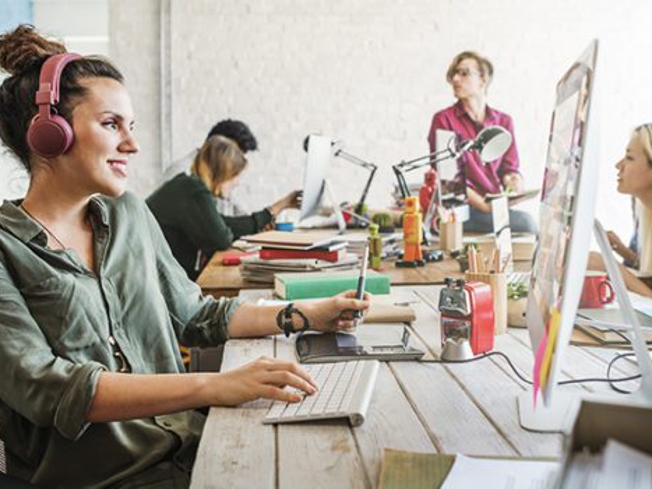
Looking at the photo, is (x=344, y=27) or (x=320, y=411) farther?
(x=344, y=27)

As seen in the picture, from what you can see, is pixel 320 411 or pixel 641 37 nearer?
pixel 320 411

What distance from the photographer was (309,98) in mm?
6359

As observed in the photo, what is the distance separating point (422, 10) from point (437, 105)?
727 mm

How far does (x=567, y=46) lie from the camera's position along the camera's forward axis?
21.2ft

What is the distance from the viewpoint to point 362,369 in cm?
134

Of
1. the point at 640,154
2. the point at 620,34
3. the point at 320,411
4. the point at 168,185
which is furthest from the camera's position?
the point at 620,34

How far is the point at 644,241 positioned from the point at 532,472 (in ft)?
8.38

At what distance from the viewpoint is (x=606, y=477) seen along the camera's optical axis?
51 centimetres

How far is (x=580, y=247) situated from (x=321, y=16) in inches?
228

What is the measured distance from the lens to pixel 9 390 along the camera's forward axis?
3.91 ft

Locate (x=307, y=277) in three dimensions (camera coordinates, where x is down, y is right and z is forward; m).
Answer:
(0.08, -0.04, 2.06)

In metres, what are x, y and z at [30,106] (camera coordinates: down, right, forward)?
(-0.24, -0.51, 1.46)

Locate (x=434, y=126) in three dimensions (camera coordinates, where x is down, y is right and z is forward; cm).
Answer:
(-78, 72, 558)

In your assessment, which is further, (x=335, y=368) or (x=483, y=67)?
(x=483, y=67)

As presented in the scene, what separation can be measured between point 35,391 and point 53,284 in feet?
0.70

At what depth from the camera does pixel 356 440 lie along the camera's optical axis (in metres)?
1.05

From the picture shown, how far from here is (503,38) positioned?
6.44m

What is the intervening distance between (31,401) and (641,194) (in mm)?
2404

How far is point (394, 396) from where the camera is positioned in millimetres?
1251

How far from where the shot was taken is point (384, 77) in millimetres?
6376

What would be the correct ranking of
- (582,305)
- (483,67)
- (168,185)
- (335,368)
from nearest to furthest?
(335,368)
(582,305)
(168,185)
(483,67)

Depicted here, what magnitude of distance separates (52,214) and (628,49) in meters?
5.97
